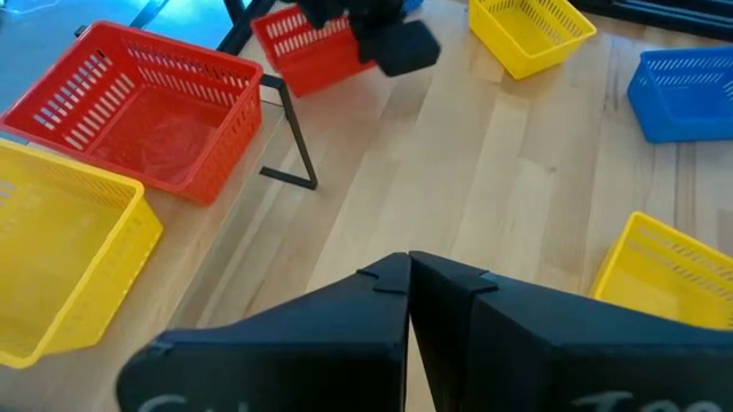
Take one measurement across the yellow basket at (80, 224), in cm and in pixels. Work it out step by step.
Actual size: about 12.1 cm
Opposite edges: (81, 164), (81, 347)
Apparent size = 347 - 164 = 183 px
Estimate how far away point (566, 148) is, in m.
0.485
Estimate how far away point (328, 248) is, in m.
0.431
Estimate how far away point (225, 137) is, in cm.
26.3
